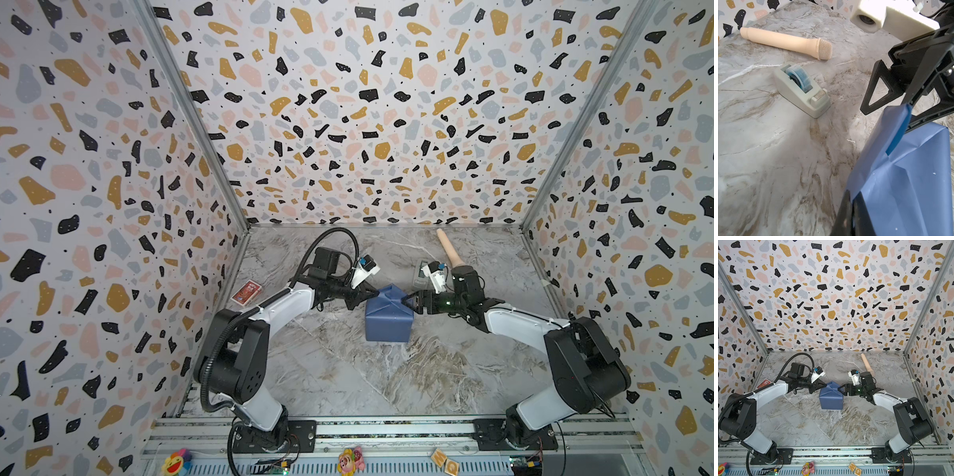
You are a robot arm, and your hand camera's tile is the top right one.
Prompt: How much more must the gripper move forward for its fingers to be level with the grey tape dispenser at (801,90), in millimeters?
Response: ~203 millimeters

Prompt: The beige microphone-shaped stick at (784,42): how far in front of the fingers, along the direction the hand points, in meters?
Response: ~0.340 meters

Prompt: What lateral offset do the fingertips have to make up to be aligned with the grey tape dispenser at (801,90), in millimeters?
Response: left: 102 millimeters

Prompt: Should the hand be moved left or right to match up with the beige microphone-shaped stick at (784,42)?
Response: left

